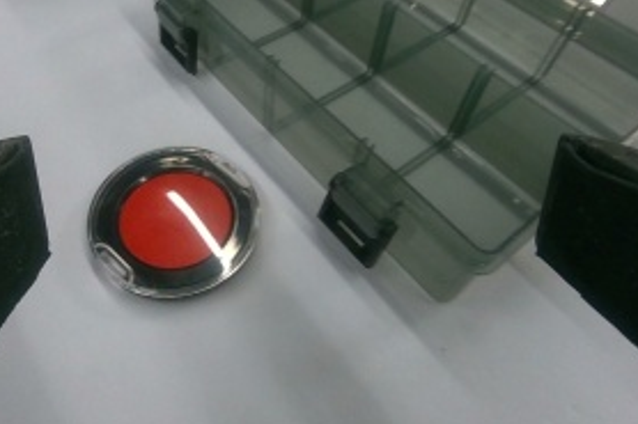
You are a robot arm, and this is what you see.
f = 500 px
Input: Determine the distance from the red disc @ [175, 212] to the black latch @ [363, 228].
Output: About 6.8 cm, straight-line.
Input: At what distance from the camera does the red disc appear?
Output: Its depth is about 18.5 cm.
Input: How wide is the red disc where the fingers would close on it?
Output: About 4.1 cm across.
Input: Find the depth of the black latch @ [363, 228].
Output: 16.4 cm.
